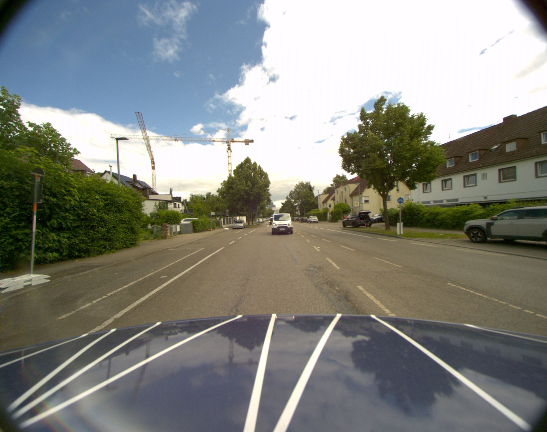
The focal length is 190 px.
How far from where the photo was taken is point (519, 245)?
8685mm

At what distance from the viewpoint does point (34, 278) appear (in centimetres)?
578

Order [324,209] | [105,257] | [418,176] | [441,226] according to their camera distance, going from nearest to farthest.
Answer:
[105,257]
[418,176]
[441,226]
[324,209]

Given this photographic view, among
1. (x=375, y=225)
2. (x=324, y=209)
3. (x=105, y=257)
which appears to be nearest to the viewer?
(x=105, y=257)

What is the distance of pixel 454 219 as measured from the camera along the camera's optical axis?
14.7m

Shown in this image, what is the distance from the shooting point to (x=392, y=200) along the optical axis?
1515 inches

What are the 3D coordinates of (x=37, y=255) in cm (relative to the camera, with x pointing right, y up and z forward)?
(-772, -121, 625)

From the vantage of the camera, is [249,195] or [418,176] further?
[249,195]

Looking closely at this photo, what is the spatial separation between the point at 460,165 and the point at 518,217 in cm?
2193

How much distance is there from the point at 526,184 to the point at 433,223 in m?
10.3

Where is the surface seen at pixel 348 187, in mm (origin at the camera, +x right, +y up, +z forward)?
(16524, 6832, 43233)

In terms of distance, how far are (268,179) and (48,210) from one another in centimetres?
3095

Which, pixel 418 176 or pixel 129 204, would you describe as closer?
pixel 129 204

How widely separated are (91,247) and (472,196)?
3389cm

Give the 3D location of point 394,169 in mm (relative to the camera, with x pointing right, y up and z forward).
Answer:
(8904, 3610, 14293)

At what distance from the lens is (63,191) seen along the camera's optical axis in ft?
22.6

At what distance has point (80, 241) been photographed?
300 inches

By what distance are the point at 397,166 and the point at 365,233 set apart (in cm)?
596

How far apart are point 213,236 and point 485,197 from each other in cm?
2957

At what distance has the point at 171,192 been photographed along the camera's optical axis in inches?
1580

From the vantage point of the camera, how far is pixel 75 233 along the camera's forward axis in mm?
7481

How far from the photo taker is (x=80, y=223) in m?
7.68

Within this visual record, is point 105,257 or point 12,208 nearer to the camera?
point 12,208
